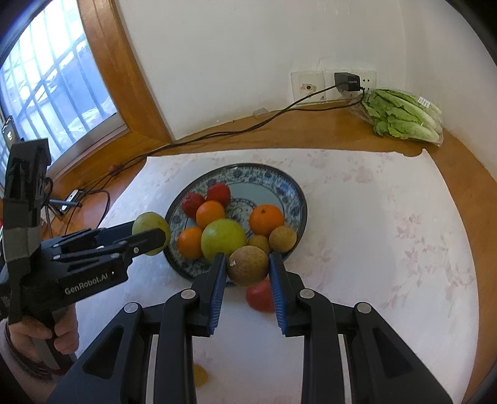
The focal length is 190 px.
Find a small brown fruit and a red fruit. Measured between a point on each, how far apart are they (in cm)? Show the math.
Small brown fruit: pixel (283, 237), depth ≈ 16.6 cm
Red fruit: pixel (192, 201), depth ≈ 22.2 cm
Difference in the image plane ≈ 10.4 cm
Depth difference = 22.2 - 16.6 = 5.6 cm
Straight-line distance = √(difference in the image plane² + depth difference²) = √(10.4² + 5.6²) = 11.8 cm
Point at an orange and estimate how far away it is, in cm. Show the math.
Pixel: (266, 218)
Opposite edges: (252, 230), (278, 208)
Span in the image = √((278 - 252)² + (230 - 208)²) = 34 px
Physical span ≈ 3.4 cm
Distance from the camera = focal length × physical span / span in the image = 190 × 3.4 / 34 = 19.0 cm
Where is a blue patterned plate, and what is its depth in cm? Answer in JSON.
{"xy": [254, 184], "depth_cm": 25.8}
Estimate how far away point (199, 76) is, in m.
0.355
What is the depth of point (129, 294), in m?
0.191
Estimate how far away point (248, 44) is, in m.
0.314
